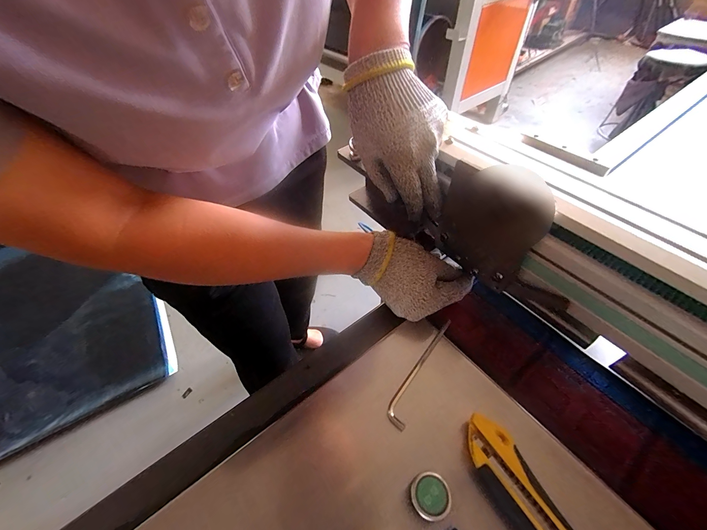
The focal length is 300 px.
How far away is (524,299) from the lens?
0.994 ft

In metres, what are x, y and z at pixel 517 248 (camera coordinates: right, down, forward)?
(0.157, -0.016, 0.284)

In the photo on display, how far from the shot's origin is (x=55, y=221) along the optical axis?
0.188 m

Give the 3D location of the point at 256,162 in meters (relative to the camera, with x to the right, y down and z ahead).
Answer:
(-0.114, -0.122, 0.352)

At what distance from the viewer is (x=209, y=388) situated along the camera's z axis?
101.7 centimetres

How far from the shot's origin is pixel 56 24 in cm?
13.1

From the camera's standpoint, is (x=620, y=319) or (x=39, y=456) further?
(x=39, y=456)

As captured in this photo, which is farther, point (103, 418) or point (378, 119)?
point (103, 418)

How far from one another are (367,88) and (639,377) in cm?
33.6

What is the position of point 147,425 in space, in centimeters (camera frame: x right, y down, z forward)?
(-64.9, 50.5, 93.7)

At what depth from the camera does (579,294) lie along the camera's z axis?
255 millimetres

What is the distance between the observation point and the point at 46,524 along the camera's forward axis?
2.528ft

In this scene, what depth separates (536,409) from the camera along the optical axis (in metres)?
0.274

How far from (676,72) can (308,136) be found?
1.950 m

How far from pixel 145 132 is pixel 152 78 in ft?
0.116

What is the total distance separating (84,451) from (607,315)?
1.315 metres

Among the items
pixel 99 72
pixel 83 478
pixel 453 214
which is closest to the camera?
pixel 99 72

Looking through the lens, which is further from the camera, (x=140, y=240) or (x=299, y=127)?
(x=299, y=127)

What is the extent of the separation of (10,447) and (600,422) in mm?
1703

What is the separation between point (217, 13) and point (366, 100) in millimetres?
126

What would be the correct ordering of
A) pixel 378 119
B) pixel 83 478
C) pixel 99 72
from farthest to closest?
pixel 83 478 → pixel 378 119 → pixel 99 72

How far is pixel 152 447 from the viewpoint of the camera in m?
0.880

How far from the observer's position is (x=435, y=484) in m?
0.221
